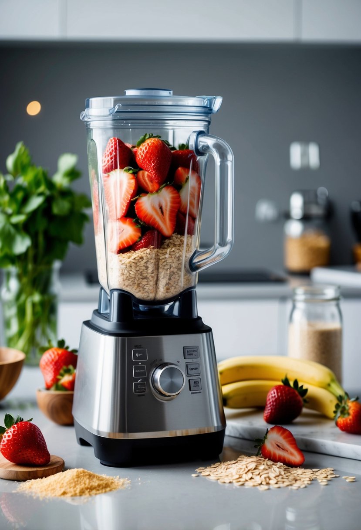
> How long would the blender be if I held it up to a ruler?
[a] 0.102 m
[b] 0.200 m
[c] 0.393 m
c
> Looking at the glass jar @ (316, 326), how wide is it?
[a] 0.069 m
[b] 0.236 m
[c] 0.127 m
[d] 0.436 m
a
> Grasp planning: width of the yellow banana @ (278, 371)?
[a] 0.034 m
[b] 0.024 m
a
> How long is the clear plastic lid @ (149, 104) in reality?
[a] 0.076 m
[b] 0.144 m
b
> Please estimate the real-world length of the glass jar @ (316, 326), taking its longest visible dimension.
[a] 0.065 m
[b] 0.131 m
b
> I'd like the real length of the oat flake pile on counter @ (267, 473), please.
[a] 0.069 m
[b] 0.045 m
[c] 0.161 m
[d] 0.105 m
c
